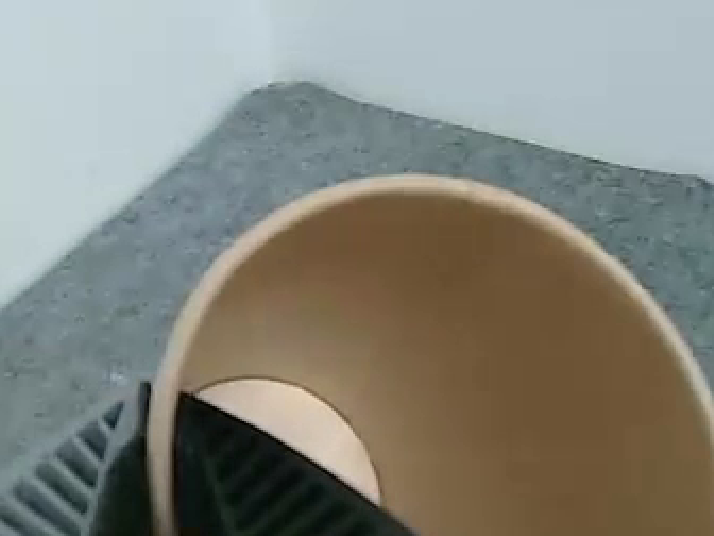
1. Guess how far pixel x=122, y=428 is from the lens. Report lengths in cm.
~11.8 cm
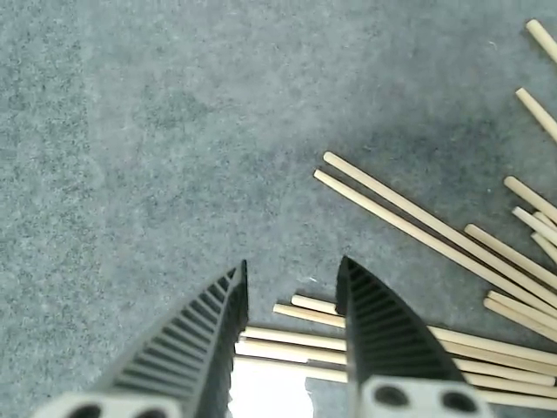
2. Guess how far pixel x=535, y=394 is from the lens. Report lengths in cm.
~20.9 cm
